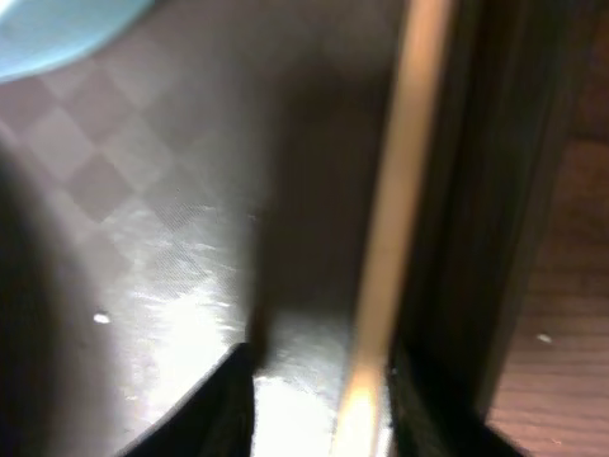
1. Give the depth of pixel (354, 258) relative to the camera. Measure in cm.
approximately 9.2 cm
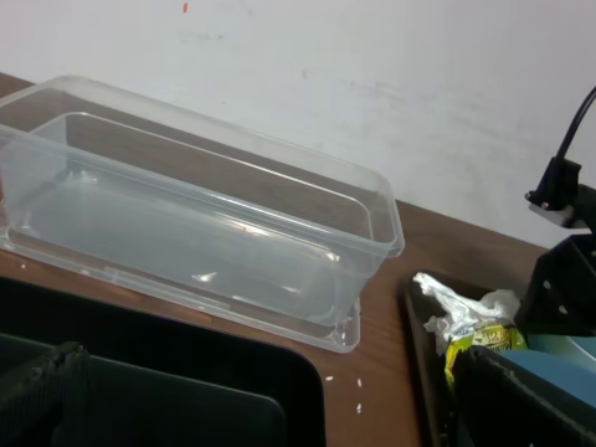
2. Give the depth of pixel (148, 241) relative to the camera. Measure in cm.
approximately 30.9 cm
